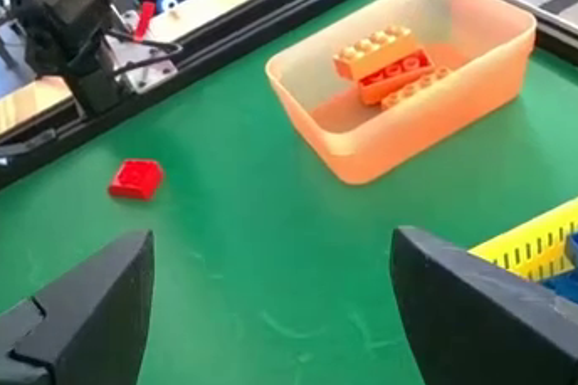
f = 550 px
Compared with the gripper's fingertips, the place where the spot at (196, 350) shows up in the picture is lower.
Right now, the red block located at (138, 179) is 41.1 cm from the gripper tips.
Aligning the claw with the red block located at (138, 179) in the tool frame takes 9.9 cm left and 13.2 cm down.
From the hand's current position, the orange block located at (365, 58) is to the right.
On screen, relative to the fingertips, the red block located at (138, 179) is higher.
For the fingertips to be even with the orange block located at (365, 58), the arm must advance 38.7 cm.
